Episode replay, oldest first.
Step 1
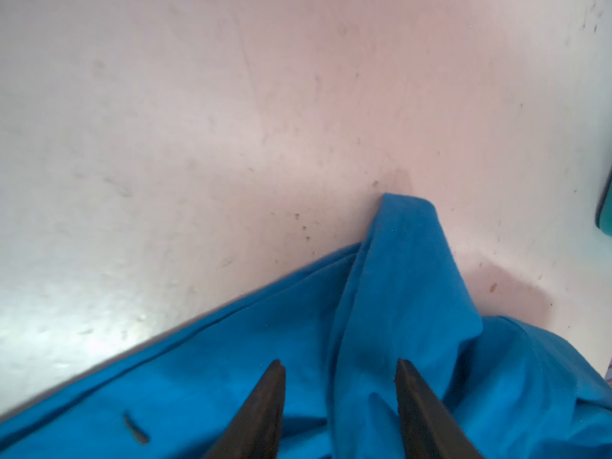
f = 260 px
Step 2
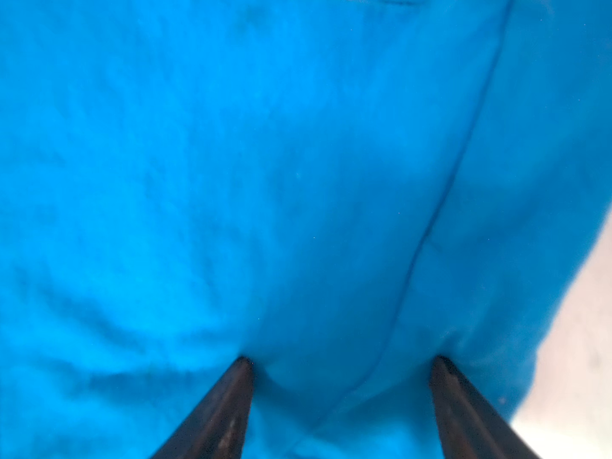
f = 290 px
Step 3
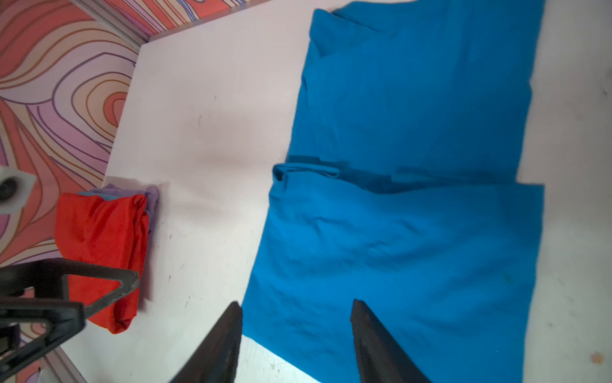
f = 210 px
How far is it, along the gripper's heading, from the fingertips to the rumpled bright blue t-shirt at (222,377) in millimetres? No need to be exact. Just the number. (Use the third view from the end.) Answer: 12
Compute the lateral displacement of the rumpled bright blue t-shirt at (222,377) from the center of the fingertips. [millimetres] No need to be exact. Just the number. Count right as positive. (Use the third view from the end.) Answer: -49
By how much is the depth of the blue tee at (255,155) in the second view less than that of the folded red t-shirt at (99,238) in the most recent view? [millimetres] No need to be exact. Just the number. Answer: 279
